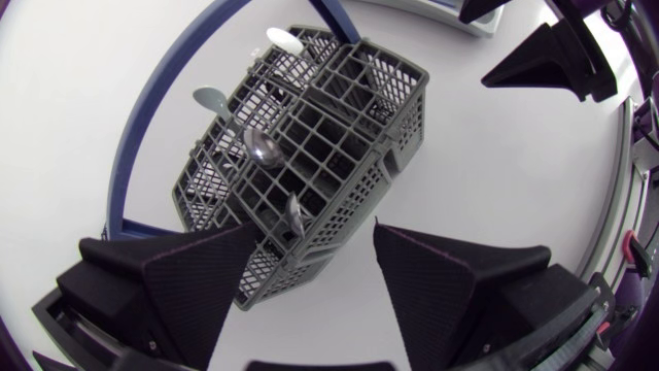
Q: In terms of depth, which comes first from the camera: the blue handle at pixel <133, 138> or the pale spoon at pixel <211, 100>?
Options: the blue handle | the pale spoon
A: the blue handle
Q: How far is the metal spoon at pixel <266, 149> from me, looking through this camera?
Options: 10.0 inches | 28.2 inches | 6.0 inches | 16.8 inches
A: 6.0 inches
Q: Estimate how far the metal spoon at pixel <266, 149> lies from the blue handle at pixel <133, 138> in the physical scene.
Options: 6.9 inches | 3.4 inches | 1.7 inches
A: 3.4 inches
Q: Camera-to-white spoon at pixel <283, 38> range?
Options: 3.0 inches | 6.7 inches | 4.5 inches | 10.0 inches
A: 6.7 inches
Q: Okay, the surface at <475, 202> versus the surface at <158, 197>: which one's closer to the camera?
Options: the surface at <158, 197> | the surface at <475, 202>
A: the surface at <475, 202>
Q: depth from camera for the surface at <362, 115>
Options: 1.3 inches | 5.8 inches | 2.7 inches
A: 5.8 inches
